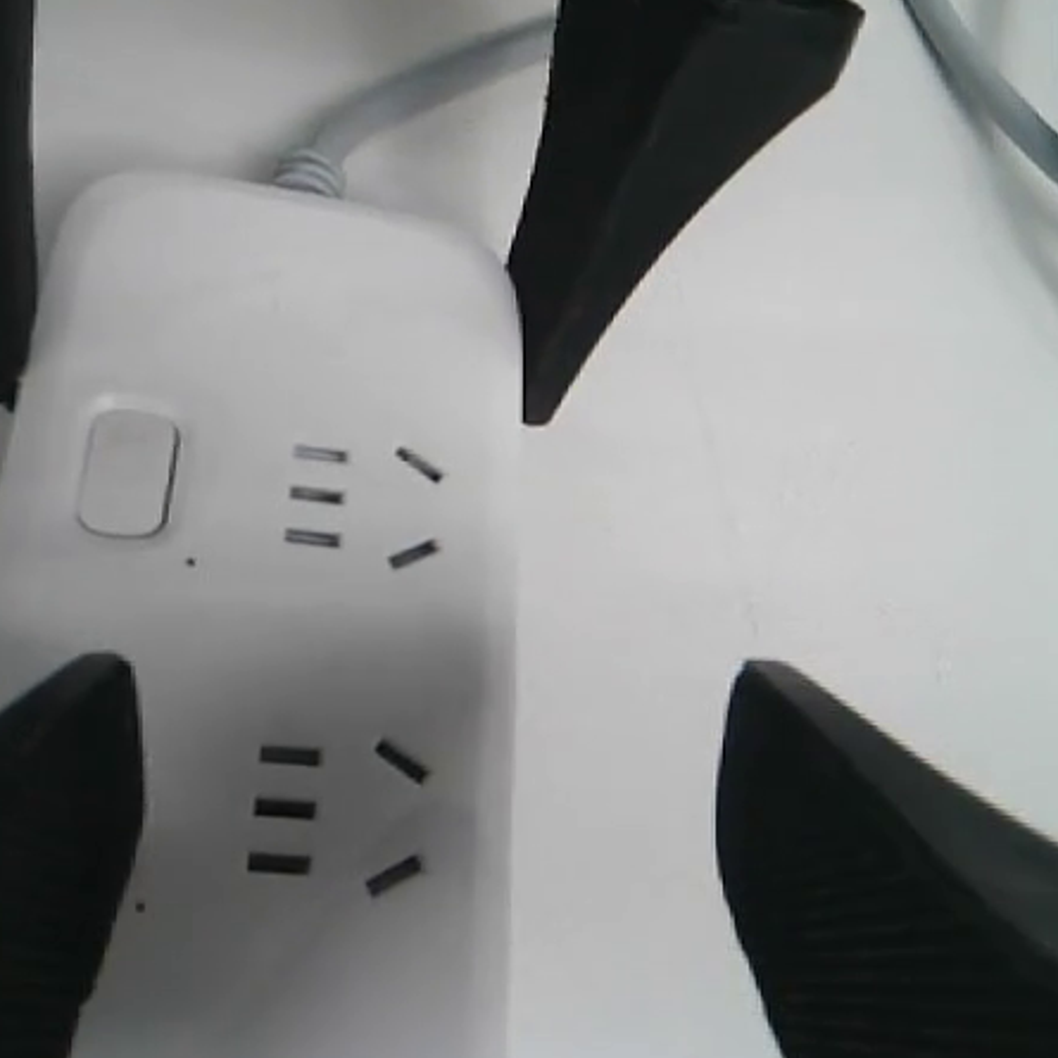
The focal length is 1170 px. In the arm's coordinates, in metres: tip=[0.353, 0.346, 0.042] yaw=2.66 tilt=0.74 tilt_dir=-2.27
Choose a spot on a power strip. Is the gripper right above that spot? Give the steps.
Power strip: pixel (260, 488)
Where the gripper would land: (386, 818)
Gap right in the image ≈ -0.017 m
Gap up in the image ≈ 0.042 m
Image right, in the arm's axes = (cos(yaw), sin(yaw)) = (cos(2.66), sin(2.66)) = (-0.886, 0.463)
Image up, in the arm's axes = (-sin(yaw), cos(yaw)) = (-0.463, -0.886)
Move = gap right × image right + gap up × image up = -0.017 × (-0.886, 0.463) + 0.042 × (-0.463, -0.886) = (-0.004, -0.045) m
Goal = tip + move = (0.353, 0.346) + (-0.004, -0.045) = (0.349, 0.301) m
Length of the move = √((-0.004)² + (-0.045)²) = 0.045 m
Lined up (within 0.02 m)? 0.045 ≥ 0.02, so no
